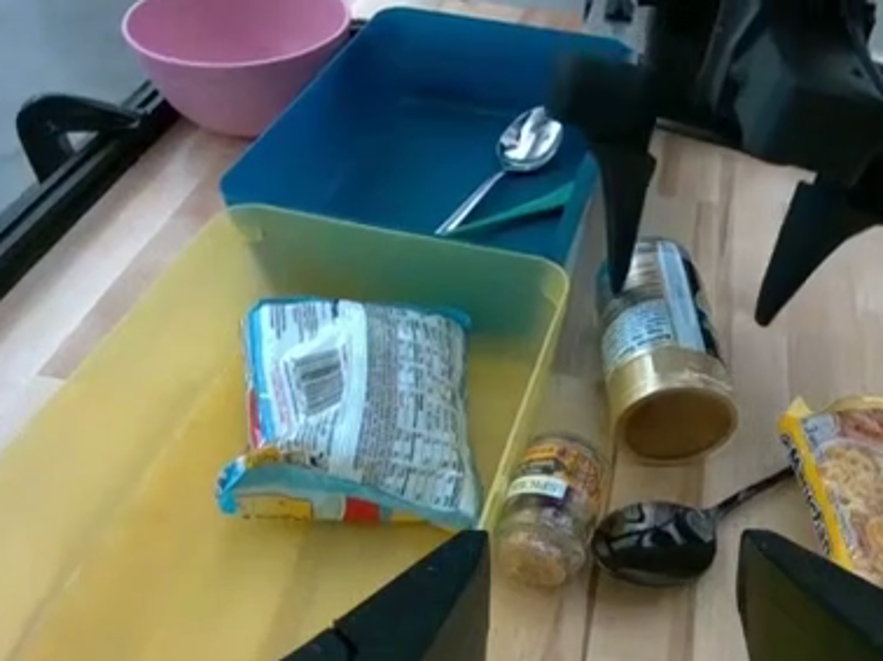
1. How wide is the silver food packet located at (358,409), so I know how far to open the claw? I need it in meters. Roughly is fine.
Roughly 0.09 m
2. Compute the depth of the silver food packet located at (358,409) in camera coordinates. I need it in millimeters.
Roughly 316 mm
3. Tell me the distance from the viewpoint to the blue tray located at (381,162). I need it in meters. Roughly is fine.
Roughly 0.54 m
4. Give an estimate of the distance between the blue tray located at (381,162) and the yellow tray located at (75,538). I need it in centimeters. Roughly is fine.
Roughly 33 cm
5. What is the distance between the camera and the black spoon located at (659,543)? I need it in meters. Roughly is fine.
Roughly 0.32 m
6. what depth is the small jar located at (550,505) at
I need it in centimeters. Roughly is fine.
Roughly 31 cm
